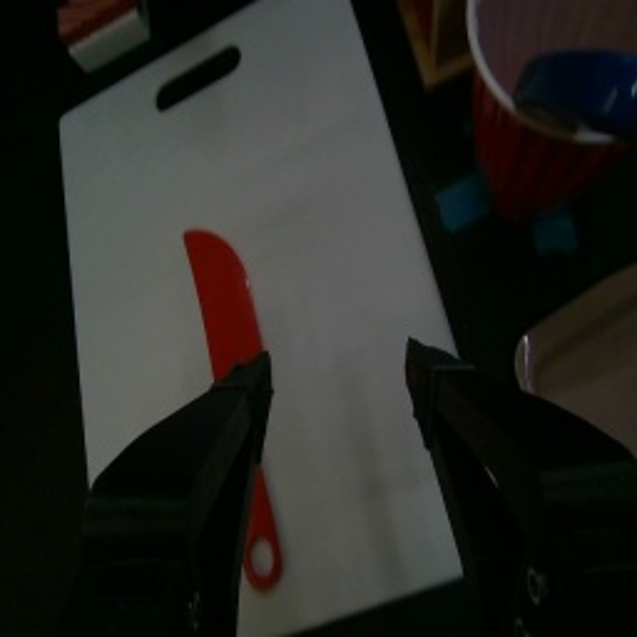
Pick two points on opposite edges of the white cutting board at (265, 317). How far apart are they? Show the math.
True size: about 27.1 cm
Endpoints: (79, 333), (439, 303)
Size in the image = sqrt((439 - 79)^2 + (333 - 303)^2) = 361 px
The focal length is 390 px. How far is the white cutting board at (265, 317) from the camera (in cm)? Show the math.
Depth = focal length * true size / size in the image = 390 * 27.1 / 361 = 29.3 cm
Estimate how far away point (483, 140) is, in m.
0.202
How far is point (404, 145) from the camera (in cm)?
27.9
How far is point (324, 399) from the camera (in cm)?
25.3
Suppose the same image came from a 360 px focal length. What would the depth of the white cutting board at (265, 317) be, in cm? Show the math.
Depth = focal length * true size / size in the image = 360 * 27.1 / 361 = 27.0 cm
